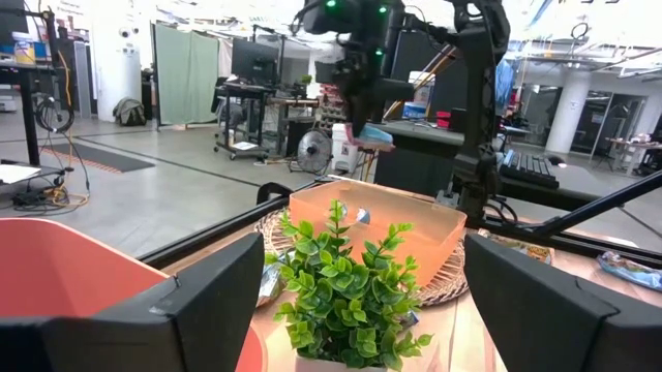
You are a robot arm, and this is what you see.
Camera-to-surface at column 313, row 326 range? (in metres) 0.24
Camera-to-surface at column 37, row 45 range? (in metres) 2.67
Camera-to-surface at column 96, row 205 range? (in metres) 2.41
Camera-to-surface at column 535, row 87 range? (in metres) 4.30
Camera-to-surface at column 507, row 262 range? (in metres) 0.08
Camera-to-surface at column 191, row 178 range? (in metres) 3.09
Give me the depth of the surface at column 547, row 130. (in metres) 4.28
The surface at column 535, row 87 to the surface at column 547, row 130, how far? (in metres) 0.59
